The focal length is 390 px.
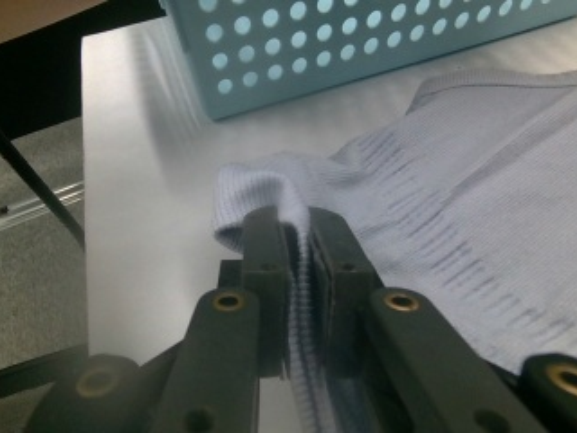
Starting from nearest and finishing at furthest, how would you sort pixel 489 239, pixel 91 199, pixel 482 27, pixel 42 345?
pixel 489 239 < pixel 91 199 < pixel 482 27 < pixel 42 345

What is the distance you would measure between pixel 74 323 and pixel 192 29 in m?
0.989

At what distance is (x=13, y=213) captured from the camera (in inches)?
48.41

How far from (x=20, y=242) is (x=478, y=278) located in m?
1.358

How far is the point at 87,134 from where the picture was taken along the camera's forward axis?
244 mm

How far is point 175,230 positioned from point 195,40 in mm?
96

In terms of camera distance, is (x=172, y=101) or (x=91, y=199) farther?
(x=172, y=101)

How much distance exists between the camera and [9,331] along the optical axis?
0.962 meters

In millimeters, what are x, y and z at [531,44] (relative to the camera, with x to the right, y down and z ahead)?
(154, -110, 262)

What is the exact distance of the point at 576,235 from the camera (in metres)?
0.135

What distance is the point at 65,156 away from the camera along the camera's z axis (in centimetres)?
137.6

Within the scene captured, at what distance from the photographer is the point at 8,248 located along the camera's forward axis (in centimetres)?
113.9

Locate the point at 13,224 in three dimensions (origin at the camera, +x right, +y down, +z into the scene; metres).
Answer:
(-0.895, 0.026, 1.199)

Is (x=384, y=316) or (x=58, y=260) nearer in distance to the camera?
(x=384, y=316)

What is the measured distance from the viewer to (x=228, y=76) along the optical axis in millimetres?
216

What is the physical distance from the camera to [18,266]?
3.584 ft

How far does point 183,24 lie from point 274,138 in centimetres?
7.5

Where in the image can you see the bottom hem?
[262, 193]
